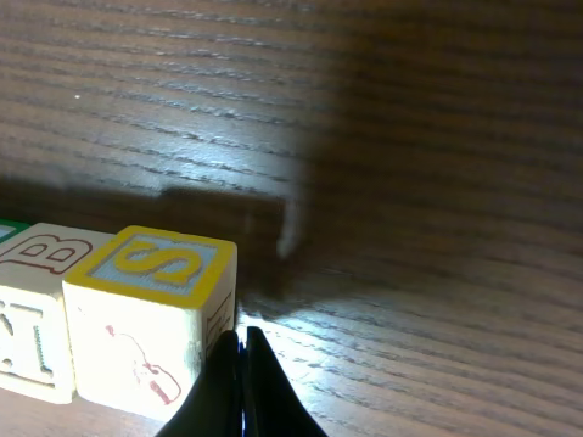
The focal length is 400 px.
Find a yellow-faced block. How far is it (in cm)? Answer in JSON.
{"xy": [149, 291], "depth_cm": 7.5}
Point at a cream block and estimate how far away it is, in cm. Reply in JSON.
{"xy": [9, 280], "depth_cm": 8.4}
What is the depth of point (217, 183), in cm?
9.3
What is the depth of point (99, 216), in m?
0.106
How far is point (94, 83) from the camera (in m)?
0.092
